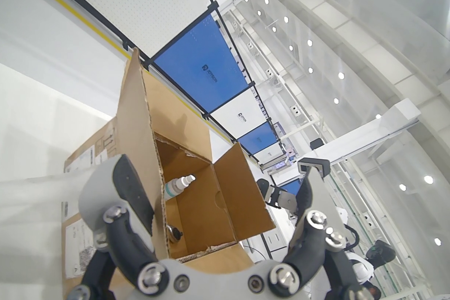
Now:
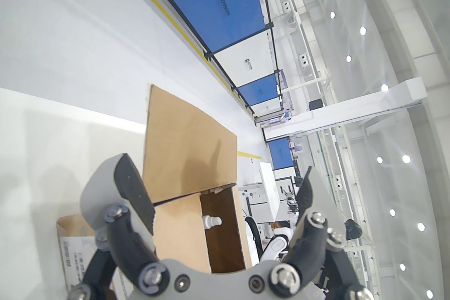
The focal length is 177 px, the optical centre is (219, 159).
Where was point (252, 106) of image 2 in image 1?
[255, 154]
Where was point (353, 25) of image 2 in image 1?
[331, 73]
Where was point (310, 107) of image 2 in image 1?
[312, 147]
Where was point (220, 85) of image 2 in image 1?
[220, 139]
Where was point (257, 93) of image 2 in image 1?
[256, 142]
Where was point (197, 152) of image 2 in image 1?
[162, 109]
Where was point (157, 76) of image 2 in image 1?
hidden
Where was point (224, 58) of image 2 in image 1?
[220, 115]
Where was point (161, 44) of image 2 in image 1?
hidden
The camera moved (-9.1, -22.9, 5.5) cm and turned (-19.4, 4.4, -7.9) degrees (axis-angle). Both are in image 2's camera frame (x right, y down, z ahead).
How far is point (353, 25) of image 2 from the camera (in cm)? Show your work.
In image 1: (331, 73)
Lens distortion: too large to triangulate
Depth by eye ≈ 442.9 cm
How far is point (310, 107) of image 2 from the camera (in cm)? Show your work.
In image 1: (312, 147)
Lens distortion: small
Without the rotation = (312, 147) rotated by (19.4, -4.4, 7.9) degrees = (306, 98)
Parallax in y = 98 − 107 = -9 px, too small to triangulate
Depth by eye ≈ 570.8 cm
